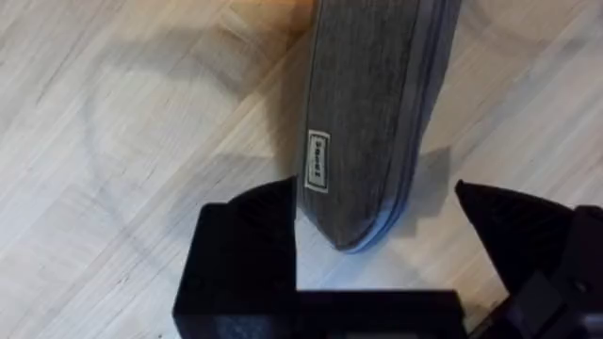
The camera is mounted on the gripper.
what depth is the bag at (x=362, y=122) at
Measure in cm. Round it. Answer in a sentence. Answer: The camera's distance to the bag at (x=362, y=122) comes out to 18 cm.
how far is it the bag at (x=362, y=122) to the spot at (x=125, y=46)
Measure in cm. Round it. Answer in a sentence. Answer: As the crow flies, the bag at (x=362, y=122) to the spot at (x=125, y=46) is 16 cm.
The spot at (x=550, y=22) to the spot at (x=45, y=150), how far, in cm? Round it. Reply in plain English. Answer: Straight-line distance, the spot at (x=550, y=22) to the spot at (x=45, y=150): 37 cm.
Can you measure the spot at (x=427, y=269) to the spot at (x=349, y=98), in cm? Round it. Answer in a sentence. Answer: The distance separating the spot at (x=427, y=269) and the spot at (x=349, y=98) is roughly 18 cm.
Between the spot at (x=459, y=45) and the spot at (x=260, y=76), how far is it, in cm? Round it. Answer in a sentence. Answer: The distance separating the spot at (x=260, y=76) and the spot at (x=459, y=45) is roughly 15 cm.
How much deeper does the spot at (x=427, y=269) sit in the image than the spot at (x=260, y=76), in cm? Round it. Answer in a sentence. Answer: Measured from the camera, the spot at (x=427, y=269) sits behind the spot at (x=260, y=76) by 6 cm.
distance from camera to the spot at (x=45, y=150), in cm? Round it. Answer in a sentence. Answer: In camera coordinates, the spot at (x=45, y=150) has a depth of 23 cm.
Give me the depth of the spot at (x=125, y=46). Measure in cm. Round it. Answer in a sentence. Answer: From where the picture was taken, the spot at (x=125, y=46) is about 22 cm away.
